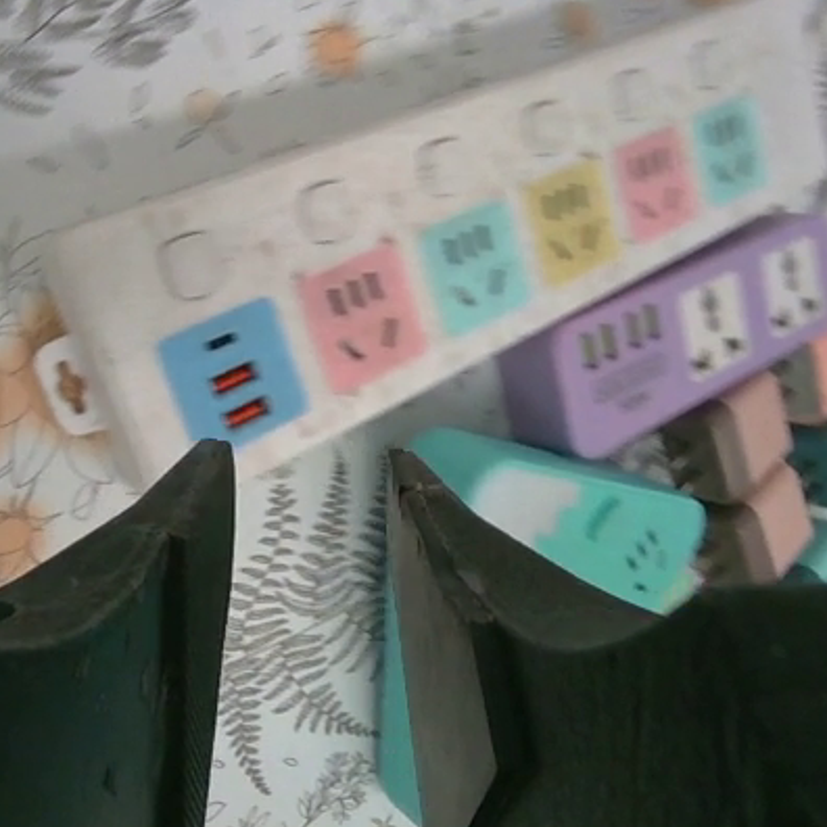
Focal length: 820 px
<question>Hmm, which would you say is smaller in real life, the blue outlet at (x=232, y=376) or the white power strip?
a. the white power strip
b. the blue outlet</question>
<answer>b. the blue outlet</answer>
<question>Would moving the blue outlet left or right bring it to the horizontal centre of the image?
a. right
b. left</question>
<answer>a. right</answer>
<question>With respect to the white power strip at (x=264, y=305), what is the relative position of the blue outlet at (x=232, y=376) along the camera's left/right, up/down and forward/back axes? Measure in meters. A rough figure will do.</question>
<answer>0.01 meters left, 0.02 meters down, 0.00 meters back.</answer>
